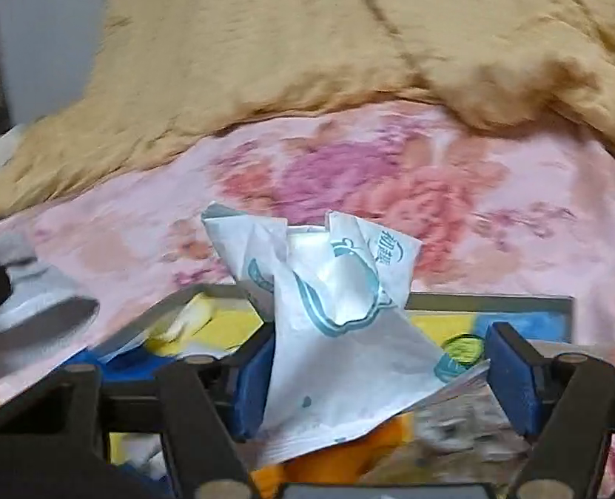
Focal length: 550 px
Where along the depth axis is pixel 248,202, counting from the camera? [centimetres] 62.4 cm
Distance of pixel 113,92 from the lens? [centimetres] 97.8 cm
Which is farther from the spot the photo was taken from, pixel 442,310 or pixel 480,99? pixel 480,99
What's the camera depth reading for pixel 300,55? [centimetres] 70.9 cm
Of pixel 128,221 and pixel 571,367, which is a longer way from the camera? pixel 128,221
